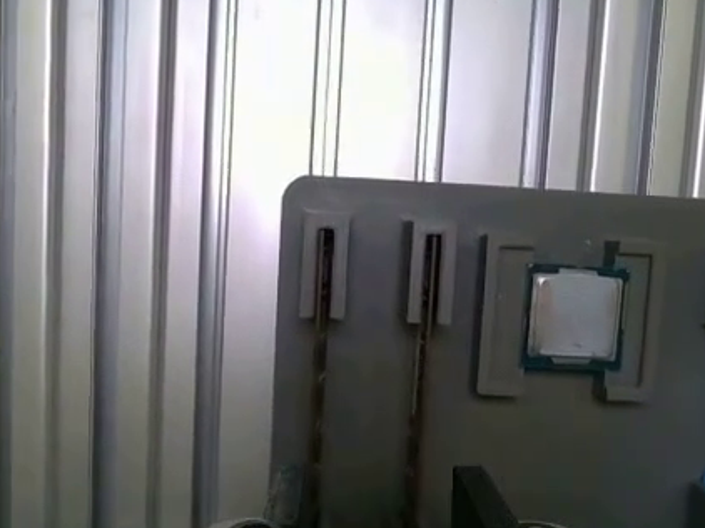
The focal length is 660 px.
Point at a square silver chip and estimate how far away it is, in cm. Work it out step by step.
Pixel: (575, 309)
Edge pixels: (572, 361), (578, 269)
Apparent size = √((578 - 572)² + (361 - 269)²) = 92 px
Physical size ≈ 3.2 cm
Distance from the camera = focal length × physical size / apparent size = 660 × 3.2 / 92 = 23.0 cm
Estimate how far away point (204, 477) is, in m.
0.25
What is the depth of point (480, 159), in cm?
24.3
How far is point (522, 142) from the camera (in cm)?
24.3
